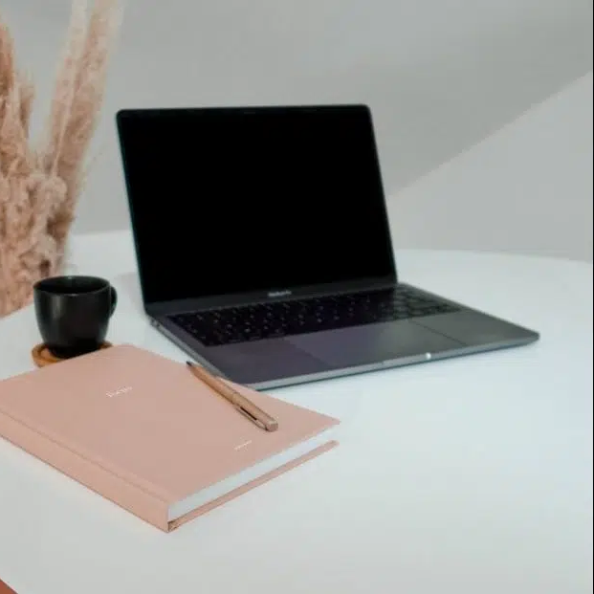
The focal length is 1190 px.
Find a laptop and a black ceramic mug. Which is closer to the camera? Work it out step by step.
Laptop: at (280, 246), depth ≈ 126.7 cm
Black ceramic mug: at (74, 313), depth ≈ 99.2 cm
Comparison: 99.2 < 126.7
Closer to the camera: black ceramic mug
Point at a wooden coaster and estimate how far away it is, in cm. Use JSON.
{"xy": [49, 356], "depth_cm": 102.5}
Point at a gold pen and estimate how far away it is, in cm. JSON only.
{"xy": [235, 399], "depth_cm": 90.6}
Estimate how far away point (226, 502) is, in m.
0.823
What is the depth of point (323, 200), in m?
1.298
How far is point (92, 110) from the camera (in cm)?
120.9
